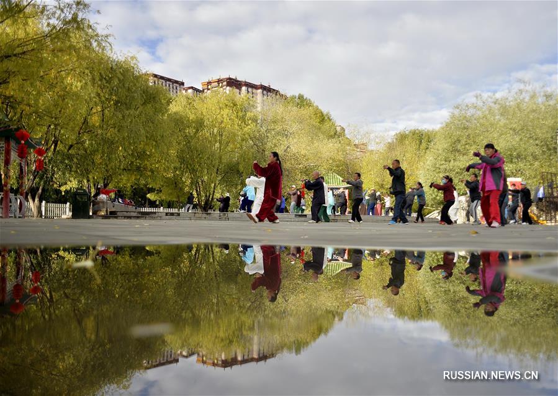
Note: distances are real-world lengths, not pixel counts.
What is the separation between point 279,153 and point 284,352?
41292 mm

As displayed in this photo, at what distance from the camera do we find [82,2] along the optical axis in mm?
14305

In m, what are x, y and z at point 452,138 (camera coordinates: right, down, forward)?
(16.04, -5.50, 41.91)

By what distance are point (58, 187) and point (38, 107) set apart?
32.0 feet

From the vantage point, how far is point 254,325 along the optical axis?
1.62 meters

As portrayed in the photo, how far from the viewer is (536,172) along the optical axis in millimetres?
35406

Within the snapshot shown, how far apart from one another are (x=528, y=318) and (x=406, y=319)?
1.51ft

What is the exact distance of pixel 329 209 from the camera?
33.3 m

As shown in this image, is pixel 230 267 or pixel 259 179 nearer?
pixel 230 267

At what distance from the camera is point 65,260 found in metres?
3.62

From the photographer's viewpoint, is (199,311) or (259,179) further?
(259,179)

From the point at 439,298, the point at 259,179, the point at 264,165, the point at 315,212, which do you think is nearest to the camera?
the point at 439,298

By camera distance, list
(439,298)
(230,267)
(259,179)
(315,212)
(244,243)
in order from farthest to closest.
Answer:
(315,212) → (259,179) → (244,243) → (230,267) → (439,298)

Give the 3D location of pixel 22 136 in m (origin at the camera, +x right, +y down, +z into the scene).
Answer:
(-9.70, -2.33, 17.19)

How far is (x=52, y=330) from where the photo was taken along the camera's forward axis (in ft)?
5.02

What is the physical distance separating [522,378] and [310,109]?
2153 inches

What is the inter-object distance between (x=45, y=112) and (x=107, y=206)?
1041cm

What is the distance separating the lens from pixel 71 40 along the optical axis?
1512 cm

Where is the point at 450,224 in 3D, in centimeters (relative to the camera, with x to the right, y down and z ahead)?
(719, 109, 1900)

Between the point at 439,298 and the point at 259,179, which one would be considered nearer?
the point at 439,298

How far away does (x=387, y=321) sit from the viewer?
1.72 m

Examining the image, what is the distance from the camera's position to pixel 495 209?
1252 cm

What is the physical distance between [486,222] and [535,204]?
16.8 m
